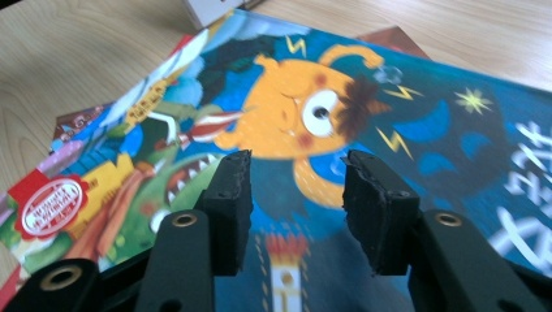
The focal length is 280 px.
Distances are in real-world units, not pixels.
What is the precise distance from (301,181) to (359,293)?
0.053 m

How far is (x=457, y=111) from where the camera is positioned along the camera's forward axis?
150 mm

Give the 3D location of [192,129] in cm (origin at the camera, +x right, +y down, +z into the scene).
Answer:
(-4.8, -1.5, 16.4)

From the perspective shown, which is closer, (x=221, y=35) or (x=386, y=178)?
(x=386, y=178)

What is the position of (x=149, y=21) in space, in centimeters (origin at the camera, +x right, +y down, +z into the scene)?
(-13.5, -14.4, 30.1)

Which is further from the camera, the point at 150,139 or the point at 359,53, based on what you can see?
the point at 359,53

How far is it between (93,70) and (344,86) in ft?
0.760

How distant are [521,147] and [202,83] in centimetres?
17.8

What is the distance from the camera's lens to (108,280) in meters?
0.060

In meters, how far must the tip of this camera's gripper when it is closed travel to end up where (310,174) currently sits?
0.027

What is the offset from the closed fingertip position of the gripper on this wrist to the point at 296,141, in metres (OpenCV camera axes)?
(0.002, -0.014, 0.038)

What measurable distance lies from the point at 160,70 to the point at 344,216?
16.1 centimetres

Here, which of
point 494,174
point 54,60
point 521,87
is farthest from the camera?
point 54,60

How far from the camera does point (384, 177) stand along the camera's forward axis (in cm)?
7.8

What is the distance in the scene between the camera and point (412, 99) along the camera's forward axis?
15.8 cm

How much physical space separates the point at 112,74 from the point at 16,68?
11.3 cm

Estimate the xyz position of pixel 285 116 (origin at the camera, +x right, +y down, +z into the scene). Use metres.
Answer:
(0.006, -0.022, 0.161)

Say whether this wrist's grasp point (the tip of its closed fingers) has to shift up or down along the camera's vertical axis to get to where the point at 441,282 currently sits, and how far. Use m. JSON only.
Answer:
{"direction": "down", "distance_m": 0.018}

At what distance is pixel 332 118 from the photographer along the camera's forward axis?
15.6cm

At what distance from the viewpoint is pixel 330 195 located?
0.426 feet

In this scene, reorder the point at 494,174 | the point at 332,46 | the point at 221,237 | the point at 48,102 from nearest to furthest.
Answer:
the point at 221,237, the point at 494,174, the point at 332,46, the point at 48,102

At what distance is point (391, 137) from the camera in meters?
0.145

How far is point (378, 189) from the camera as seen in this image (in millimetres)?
74

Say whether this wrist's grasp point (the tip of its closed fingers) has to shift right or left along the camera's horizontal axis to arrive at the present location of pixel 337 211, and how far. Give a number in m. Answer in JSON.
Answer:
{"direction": "right", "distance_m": 0.019}

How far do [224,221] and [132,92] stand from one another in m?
0.157

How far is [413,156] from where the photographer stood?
13.7 centimetres

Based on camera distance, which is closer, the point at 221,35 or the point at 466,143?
the point at 466,143
